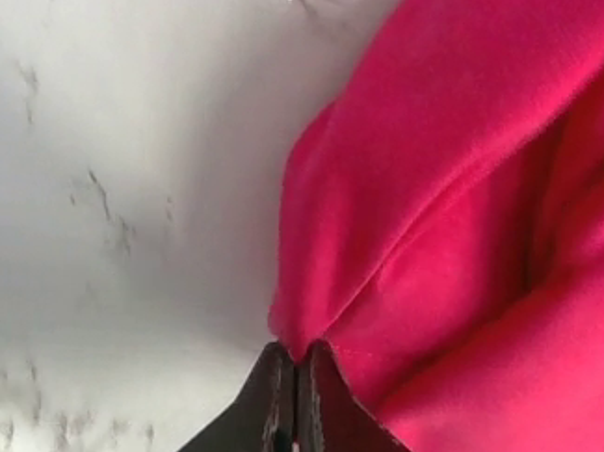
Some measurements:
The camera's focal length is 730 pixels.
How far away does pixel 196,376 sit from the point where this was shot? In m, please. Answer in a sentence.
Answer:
The camera sees pixel 196,376 at a depth of 0.160 m.
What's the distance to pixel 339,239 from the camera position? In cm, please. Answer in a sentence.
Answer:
The camera sees pixel 339,239 at a depth of 13.0 cm.
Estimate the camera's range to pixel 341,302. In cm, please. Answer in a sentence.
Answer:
Relative to the camera, pixel 341,302 sits at a depth of 13.4 cm.
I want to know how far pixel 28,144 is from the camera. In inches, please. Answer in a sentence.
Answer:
Pixel 28,144 appears at a camera distance of 4.8 in.
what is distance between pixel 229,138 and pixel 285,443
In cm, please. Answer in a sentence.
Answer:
Pixel 229,138 and pixel 285,443 sit about 6.2 cm from each other.
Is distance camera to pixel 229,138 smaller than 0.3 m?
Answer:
yes
